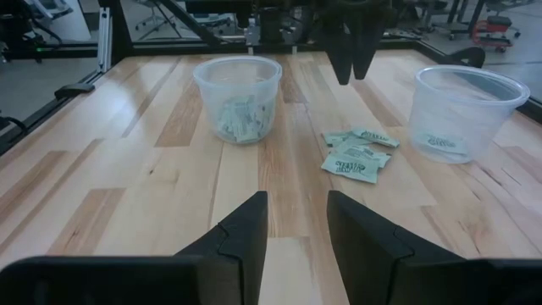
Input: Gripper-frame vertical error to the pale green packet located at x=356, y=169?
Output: Shift 70 millimeters down.
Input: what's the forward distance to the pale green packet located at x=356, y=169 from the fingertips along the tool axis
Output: 188 millimeters more.
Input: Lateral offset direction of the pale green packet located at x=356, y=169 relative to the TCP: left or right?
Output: Pretty sure it's right.
